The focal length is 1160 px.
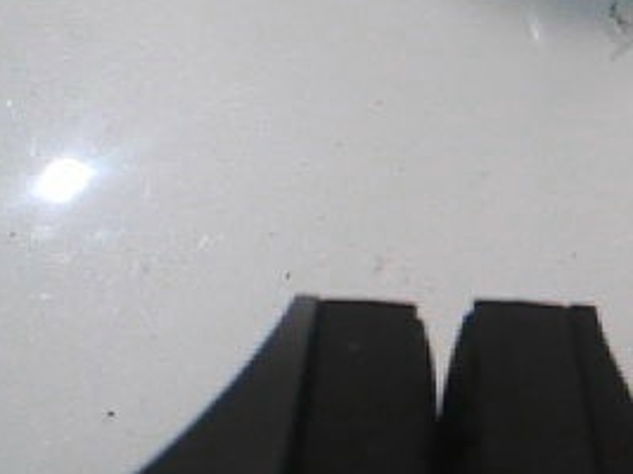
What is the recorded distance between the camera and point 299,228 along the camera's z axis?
0.355 m

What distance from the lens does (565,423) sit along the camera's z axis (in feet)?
0.314

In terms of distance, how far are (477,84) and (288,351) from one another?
26.6cm

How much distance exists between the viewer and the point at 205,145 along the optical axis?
371 mm

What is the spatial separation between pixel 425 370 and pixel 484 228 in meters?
0.242

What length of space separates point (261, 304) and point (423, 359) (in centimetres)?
24.3

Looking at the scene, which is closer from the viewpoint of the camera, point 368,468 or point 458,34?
point 368,468

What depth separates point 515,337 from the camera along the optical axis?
0.109 metres

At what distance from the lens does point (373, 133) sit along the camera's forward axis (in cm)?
36.1

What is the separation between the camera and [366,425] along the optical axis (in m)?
0.097

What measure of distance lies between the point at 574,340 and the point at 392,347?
1.7cm

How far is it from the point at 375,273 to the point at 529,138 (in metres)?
0.063

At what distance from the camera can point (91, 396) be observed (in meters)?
0.350

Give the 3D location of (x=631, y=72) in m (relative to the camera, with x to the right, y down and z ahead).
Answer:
(0.098, -0.051, 0.352)

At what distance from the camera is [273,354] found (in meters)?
0.105

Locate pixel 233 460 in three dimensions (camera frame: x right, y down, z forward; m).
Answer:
(-0.006, 0.016, 0.089)

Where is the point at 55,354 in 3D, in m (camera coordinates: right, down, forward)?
(-0.075, 0.033, 0.356)

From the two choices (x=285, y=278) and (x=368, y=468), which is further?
(x=285, y=278)

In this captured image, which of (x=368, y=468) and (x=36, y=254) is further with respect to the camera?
(x=36, y=254)

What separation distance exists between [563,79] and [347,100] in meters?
0.069

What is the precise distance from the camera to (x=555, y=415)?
97mm
